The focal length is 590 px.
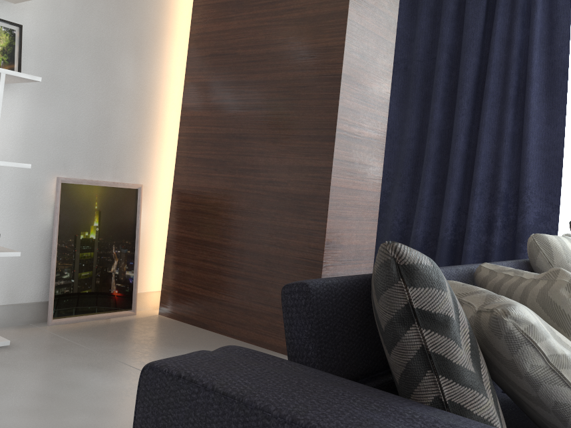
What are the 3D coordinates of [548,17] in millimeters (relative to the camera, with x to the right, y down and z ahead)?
(1665, -1243, 3618)

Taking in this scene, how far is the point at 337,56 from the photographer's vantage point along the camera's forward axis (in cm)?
260

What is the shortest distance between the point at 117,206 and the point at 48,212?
376 mm

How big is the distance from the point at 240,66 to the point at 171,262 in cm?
112

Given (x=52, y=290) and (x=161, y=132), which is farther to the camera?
(x=161, y=132)

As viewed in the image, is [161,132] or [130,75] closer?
[130,75]

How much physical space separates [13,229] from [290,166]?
50.9 inches

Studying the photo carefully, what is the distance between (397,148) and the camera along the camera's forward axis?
422 cm

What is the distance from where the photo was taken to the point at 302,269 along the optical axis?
2.68 meters

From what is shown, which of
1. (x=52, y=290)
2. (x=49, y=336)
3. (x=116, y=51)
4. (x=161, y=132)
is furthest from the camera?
(x=161, y=132)

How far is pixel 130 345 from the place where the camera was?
2631 mm

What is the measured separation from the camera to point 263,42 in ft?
9.43

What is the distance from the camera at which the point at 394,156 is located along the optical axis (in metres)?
4.24

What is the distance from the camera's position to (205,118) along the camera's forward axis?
10.2ft

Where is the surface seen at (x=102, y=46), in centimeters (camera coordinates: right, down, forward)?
(-93, -85, 294)

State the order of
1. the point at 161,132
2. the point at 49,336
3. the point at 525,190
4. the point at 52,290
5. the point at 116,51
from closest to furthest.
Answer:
the point at 49,336 → the point at 52,290 → the point at 116,51 → the point at 161,132 → the point at 525,190

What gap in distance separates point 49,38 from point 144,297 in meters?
1.46

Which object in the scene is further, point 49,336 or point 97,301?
point 97,301

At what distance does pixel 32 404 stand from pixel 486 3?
3499mm

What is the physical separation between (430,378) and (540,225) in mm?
3205

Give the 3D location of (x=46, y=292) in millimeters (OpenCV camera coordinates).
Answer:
(-1143, 374, 2876)

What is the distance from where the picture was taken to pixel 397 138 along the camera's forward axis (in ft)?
13.9

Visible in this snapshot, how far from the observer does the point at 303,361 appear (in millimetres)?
894
